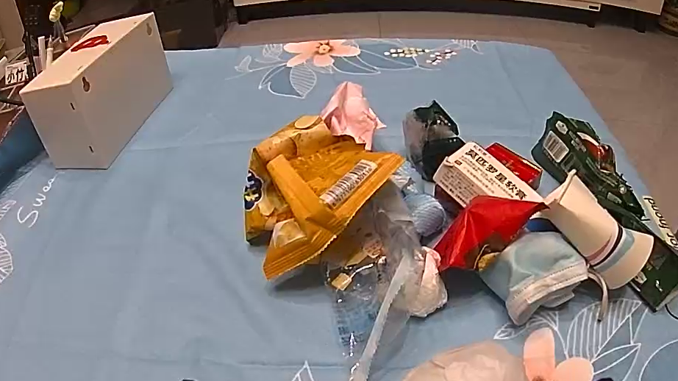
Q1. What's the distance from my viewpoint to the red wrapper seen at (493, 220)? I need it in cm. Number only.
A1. 30

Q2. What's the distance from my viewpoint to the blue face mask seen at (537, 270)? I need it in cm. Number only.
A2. 30

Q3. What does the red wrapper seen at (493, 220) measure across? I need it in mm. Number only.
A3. 37

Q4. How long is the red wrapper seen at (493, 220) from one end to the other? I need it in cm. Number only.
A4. 7

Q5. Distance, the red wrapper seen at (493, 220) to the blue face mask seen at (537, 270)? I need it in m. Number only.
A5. 0.05

